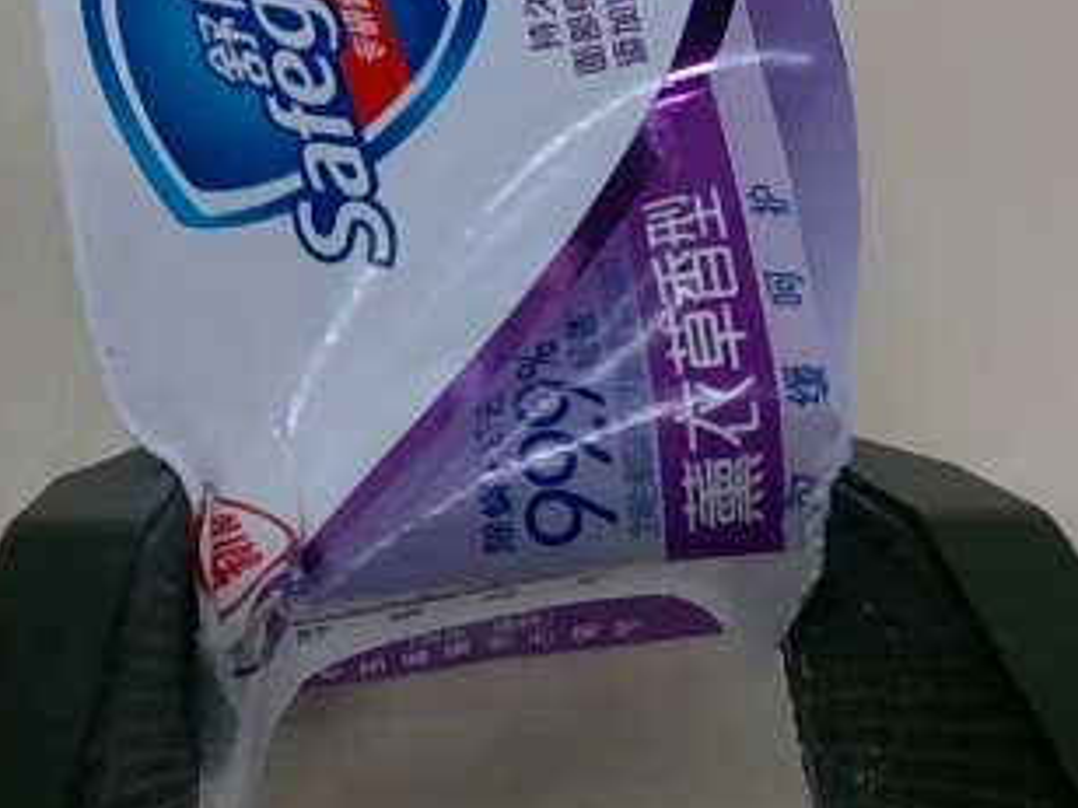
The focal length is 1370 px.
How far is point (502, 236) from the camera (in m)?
0.09
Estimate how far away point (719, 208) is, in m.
0.09
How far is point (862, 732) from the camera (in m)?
0.08
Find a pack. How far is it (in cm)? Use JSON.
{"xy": [449, 92], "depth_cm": 9.2}
